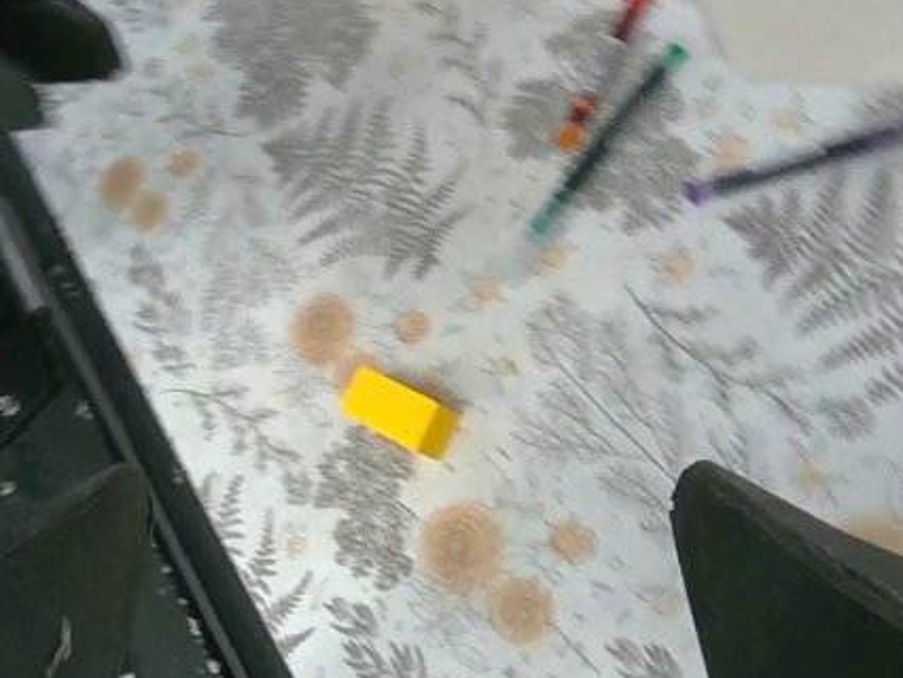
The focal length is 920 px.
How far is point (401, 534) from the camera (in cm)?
44.4
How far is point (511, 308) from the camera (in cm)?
45.0
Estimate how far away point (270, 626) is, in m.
0.47
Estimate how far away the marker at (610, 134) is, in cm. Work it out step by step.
Actual size ≈ 11.8 cm
Edge pixels: (528, 239), (680, 47)
Apparent size = √((680 - 528)² + (239 - 47)²) = 245 px
Depth = focal length × actual size / apparent size = 920 × 11.8 / 245 = 44.3 cm
